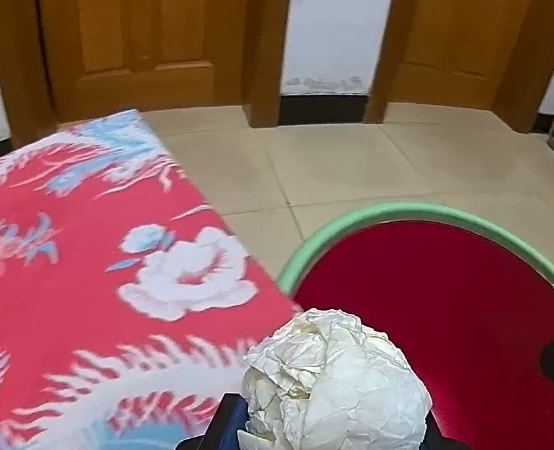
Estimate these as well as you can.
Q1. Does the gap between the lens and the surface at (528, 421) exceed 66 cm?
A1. no

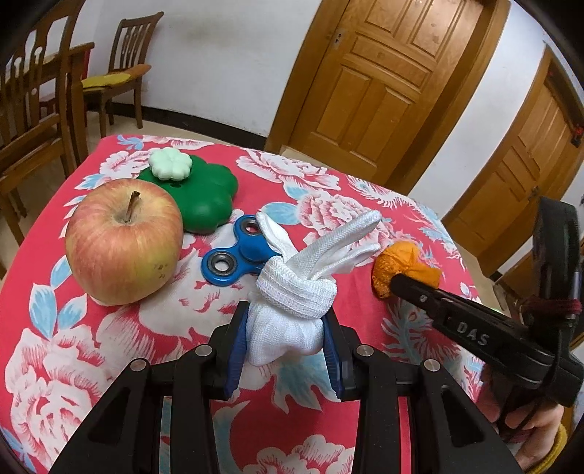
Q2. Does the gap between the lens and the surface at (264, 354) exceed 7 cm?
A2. yes

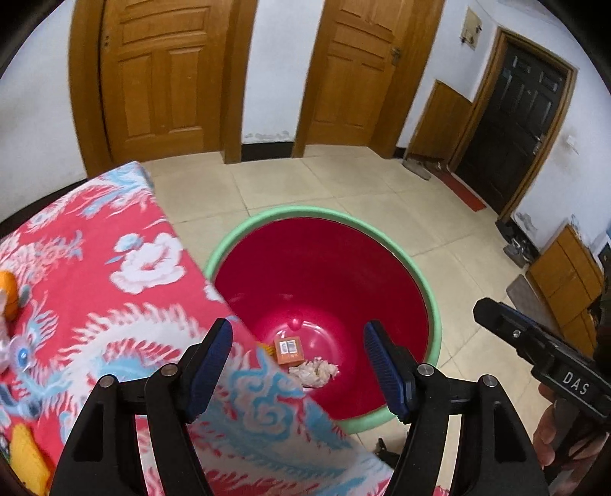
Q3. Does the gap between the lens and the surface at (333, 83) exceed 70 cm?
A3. yes

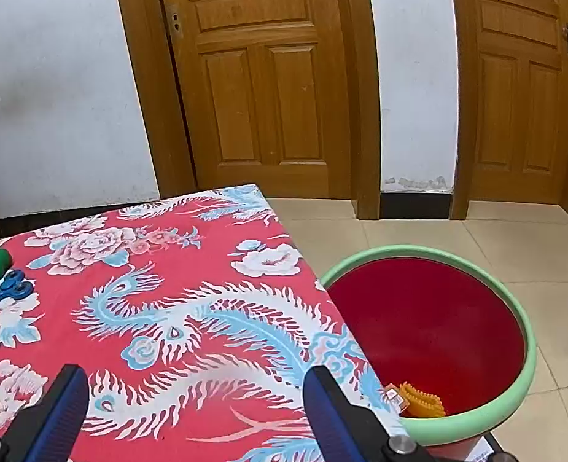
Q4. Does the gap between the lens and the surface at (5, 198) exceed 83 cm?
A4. yes

